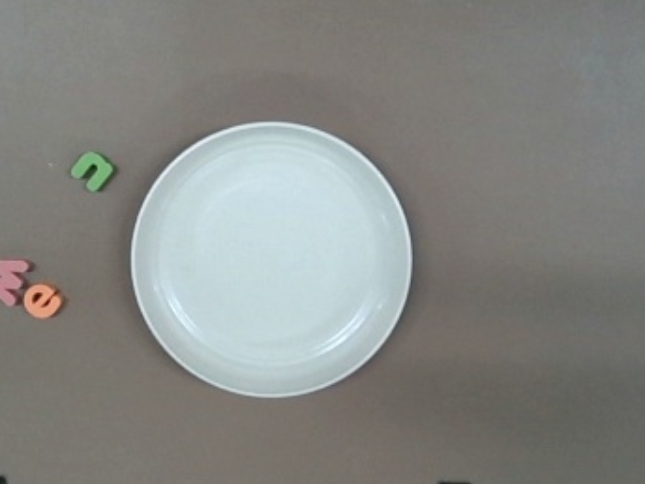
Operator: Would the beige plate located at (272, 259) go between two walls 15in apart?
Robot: yes
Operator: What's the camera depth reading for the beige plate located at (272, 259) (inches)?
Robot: about 21in
